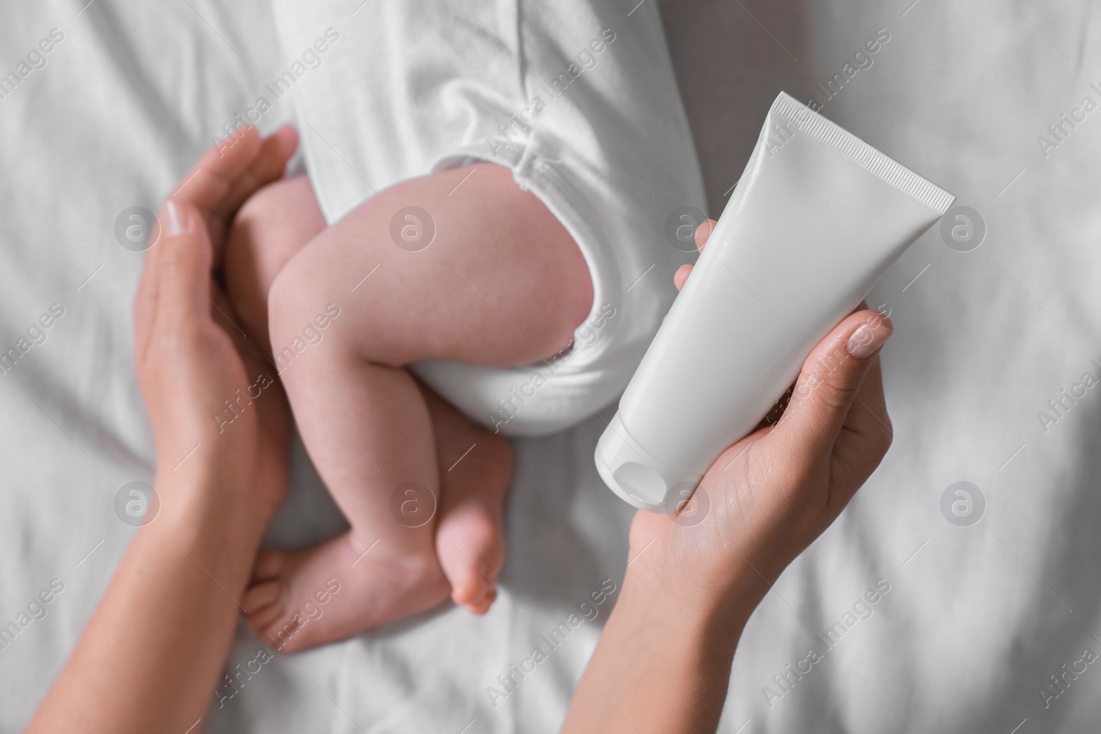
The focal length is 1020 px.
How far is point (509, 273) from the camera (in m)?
0.444
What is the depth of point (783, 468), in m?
0.369
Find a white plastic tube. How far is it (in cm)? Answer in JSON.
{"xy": [761, 298], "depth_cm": 33.9}
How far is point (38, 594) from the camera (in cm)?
49.2
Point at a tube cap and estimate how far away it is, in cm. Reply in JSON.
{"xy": [638, 471], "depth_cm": 38.7}
